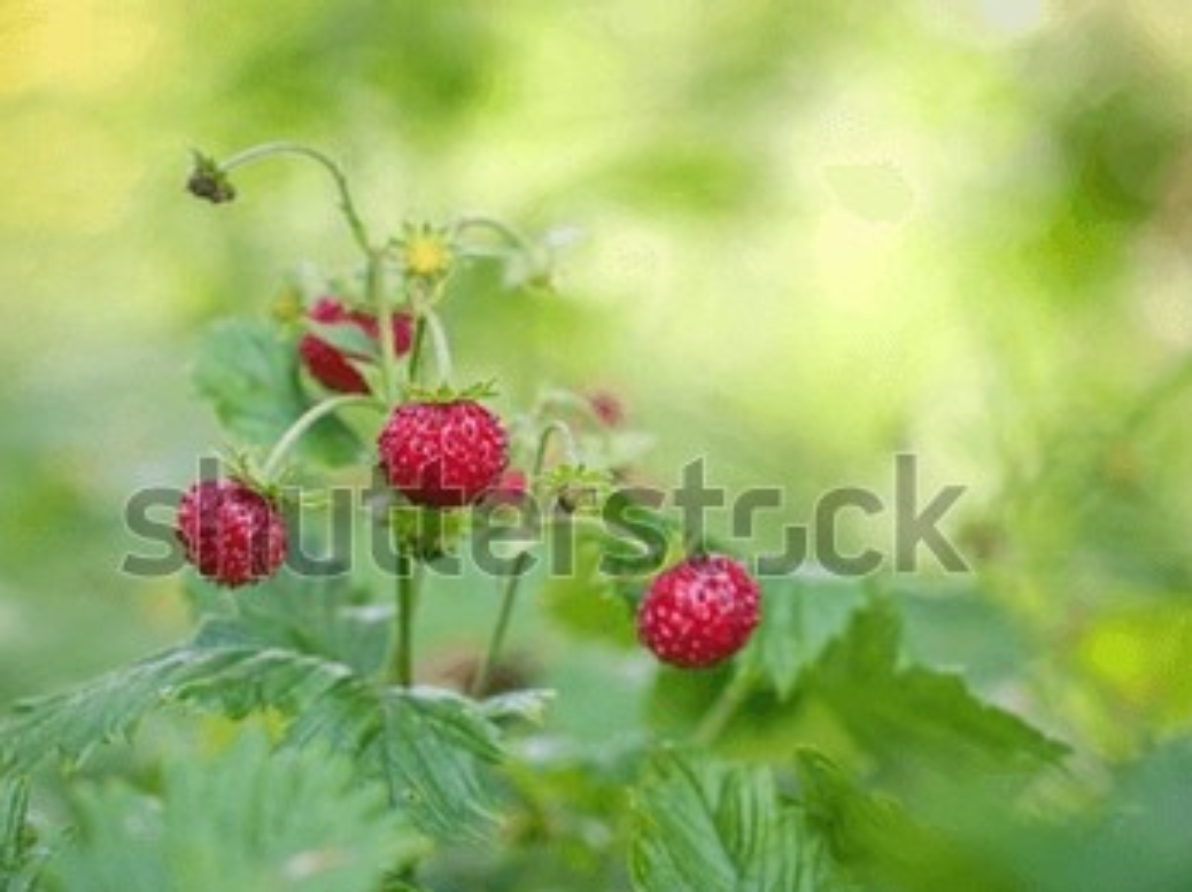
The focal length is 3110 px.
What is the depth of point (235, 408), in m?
0.33
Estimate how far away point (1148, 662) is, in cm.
41.8
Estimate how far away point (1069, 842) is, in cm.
22.2
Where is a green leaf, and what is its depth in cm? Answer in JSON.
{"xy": [229, 852], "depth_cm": 24.1}
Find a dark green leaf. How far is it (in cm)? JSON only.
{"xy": [170, 683], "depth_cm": 30.5}
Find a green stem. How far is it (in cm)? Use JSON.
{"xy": [515, 573], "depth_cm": 33.0}
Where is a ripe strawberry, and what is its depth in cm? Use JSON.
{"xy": [442, 452], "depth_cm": 29.9}
